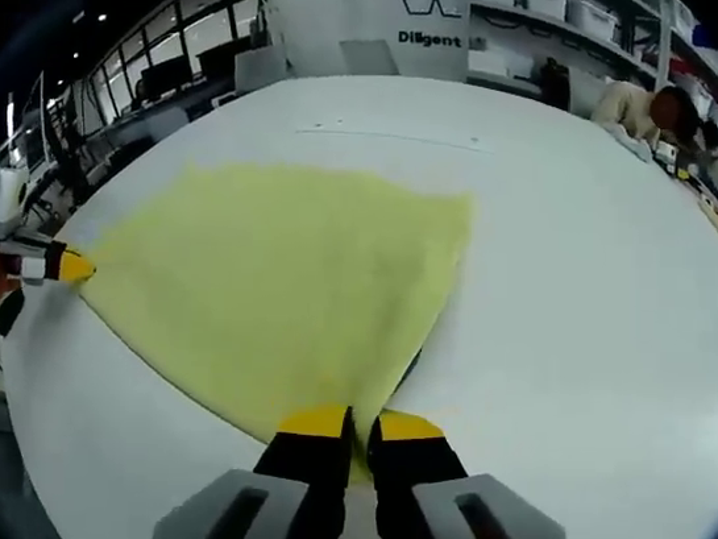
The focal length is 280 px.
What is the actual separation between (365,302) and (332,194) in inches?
4.40

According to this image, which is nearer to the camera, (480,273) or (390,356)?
(390,356)

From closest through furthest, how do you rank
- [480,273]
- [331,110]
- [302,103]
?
[480,273] → [331,110] → [302,103]

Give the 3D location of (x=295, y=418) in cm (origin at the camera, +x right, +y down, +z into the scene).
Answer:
(-2.3, 5.4, 9.0)

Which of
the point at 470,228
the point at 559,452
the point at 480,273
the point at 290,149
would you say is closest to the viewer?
the point at 559,452

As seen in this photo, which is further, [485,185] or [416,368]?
[485,185]

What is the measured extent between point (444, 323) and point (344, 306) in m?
0.06

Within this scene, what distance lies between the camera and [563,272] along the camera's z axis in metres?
0.17

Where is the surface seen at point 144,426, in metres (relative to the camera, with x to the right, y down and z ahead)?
(-0.126, 0.090, 0.107)

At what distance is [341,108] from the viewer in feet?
1.51

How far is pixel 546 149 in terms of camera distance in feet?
1.09

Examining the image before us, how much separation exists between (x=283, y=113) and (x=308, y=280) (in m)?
0.45

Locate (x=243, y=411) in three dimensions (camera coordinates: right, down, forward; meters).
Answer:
(-0.057, 0.070, 0.116)

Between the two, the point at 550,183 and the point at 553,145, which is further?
the point at 553,145

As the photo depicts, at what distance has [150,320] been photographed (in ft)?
0.50

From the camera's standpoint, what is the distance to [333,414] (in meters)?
0.09

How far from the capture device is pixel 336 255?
0.17 metres

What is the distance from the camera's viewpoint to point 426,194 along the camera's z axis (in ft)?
0.78

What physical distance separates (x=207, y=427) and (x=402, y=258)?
0.483 ft

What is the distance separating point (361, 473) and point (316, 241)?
0.465ft

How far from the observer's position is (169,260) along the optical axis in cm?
18.9

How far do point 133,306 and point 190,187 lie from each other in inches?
6.70

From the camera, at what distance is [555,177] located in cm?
26.9
